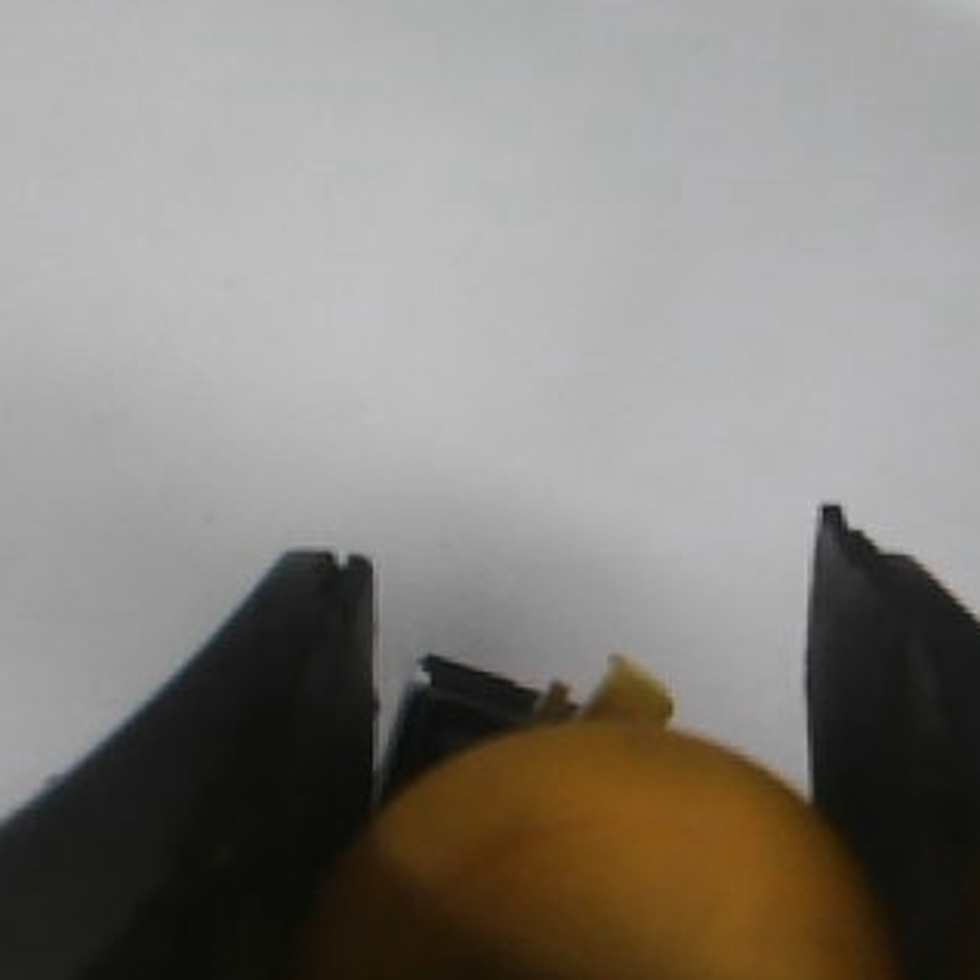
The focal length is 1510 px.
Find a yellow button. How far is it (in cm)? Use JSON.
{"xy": [599, 913], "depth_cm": 9.3}
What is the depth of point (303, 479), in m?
0.217
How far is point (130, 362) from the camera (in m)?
0.218
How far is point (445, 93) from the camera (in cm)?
23.2
